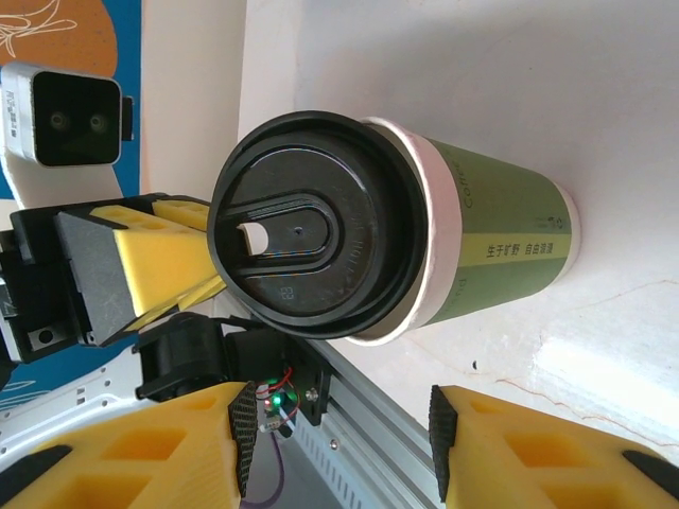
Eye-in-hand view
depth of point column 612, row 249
7.2 in, roughly.
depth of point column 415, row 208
5.1 in, roughly.
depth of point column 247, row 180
5.8 in, roughly.
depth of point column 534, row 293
7.9 in, roughly.
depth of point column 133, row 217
7.0 in, roughly.
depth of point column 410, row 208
5.1 in, roughly.
